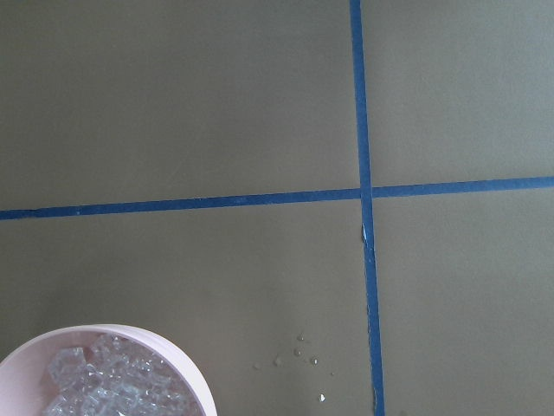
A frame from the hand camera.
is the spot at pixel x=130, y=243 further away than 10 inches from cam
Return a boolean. True
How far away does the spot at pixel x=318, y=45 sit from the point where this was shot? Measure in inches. Approx. 15.4 inches
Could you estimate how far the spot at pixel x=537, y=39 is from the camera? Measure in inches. Approx. 14.7 inches
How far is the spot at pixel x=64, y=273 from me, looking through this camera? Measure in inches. Approx. 16.1 inches
